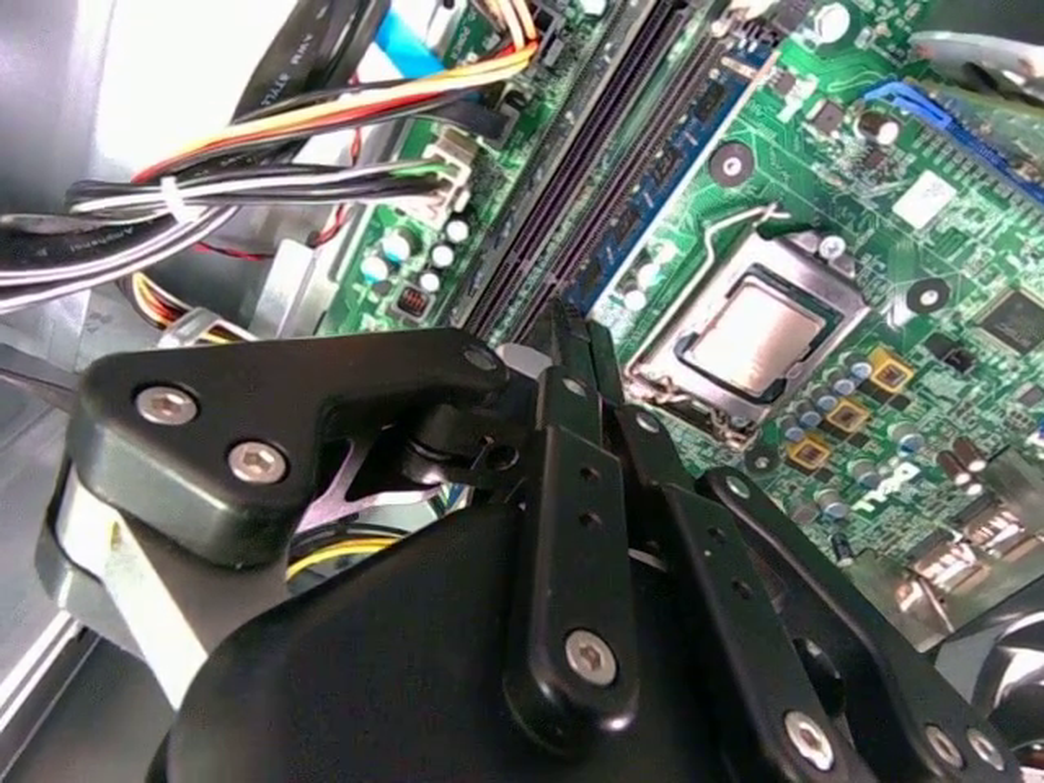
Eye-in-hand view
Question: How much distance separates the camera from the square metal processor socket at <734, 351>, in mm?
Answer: Estimated at 200 millimeters.

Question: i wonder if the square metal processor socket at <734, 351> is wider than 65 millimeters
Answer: No.

